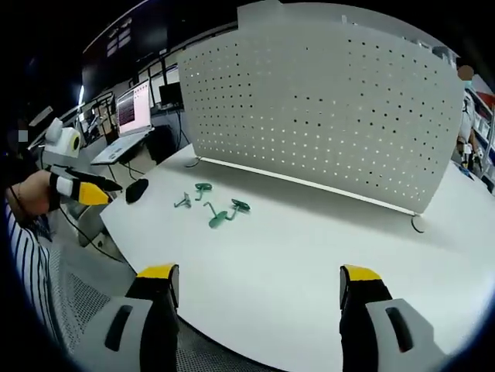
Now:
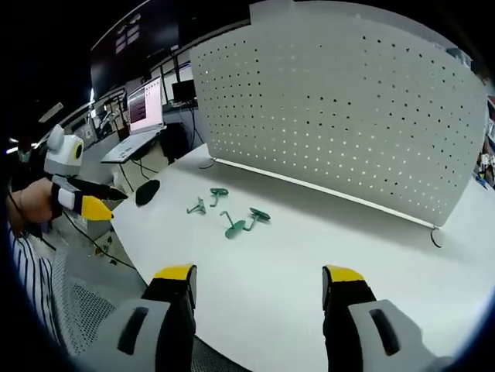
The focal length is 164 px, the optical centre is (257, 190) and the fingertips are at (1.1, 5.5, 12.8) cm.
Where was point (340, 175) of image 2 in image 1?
[326, 170]
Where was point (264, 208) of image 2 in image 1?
[246, 200]
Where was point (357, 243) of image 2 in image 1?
[339, 231]
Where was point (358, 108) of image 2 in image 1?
[342, 106]
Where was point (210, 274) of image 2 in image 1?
[197, 264]
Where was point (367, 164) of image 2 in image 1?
[352, 158]
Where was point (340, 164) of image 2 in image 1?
[326, 160]
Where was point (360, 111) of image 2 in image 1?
[344, 110]
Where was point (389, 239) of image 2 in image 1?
[371, 227]
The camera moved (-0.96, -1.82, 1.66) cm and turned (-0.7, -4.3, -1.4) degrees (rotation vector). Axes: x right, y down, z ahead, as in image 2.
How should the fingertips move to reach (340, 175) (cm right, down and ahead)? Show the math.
Match in image 1: (326, 170)
Lens distortion: small
Corrected for the turn = (326, 170) rotated by (0.7, 4.3, 1.4) degrees = (342, 169)
Parallax in y = 169 − 175 = -6 px, too small to triangulate
Depth ≈ 31.3 cm
Right of the camera ≈ 17.5 cm
Down from the camera ≈ -3.1 cm
From the fingertips = (right, down, depth) − fingertips = (17.5, -3.1, 31.3) − (1.1, 5.5, 12.8) = (16.4, -8.6, 18.5) cm
Between the fingers? no
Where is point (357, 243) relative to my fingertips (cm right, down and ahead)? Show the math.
Match in image 1: (339, 231)
Lens distortion: too large to triangulate
Depth ≈ 24.2 cm
Right of the camera ≈ 17.9 cm
Down from the camera ≈ 9.5 cm
From the fingertips = (right, down, depth) − fingertips = (17.9, 9.5, 24.2) − (1.1, 5.5, 12.8) = (16.8, 4.0, 11.4) cm
Between the fingers? no
